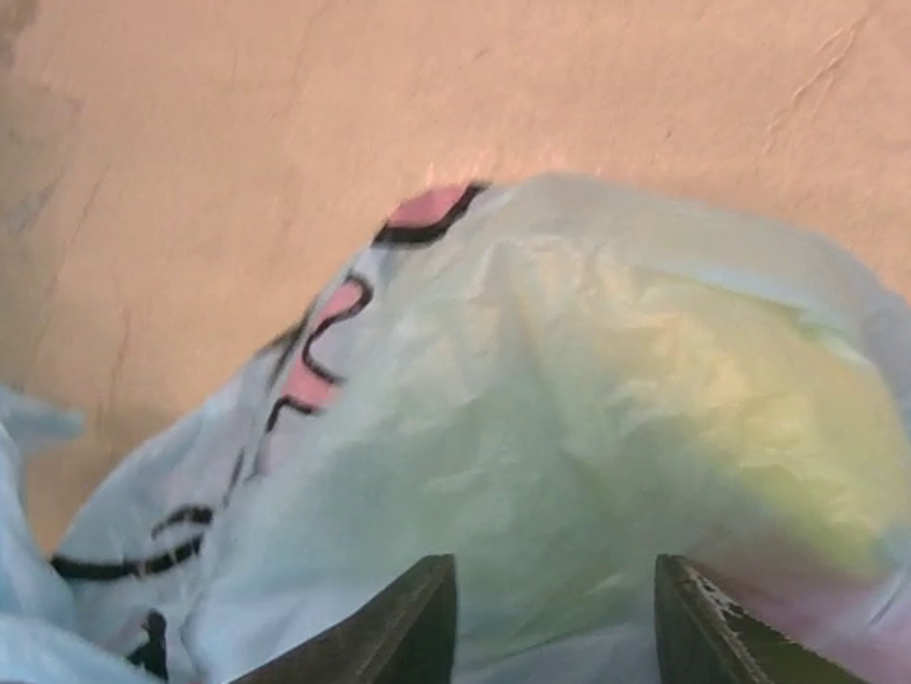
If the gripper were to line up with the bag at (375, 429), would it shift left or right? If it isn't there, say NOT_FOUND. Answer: left
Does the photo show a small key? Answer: no
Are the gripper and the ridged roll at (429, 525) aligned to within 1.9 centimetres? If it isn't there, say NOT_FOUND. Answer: NOT_FOUND
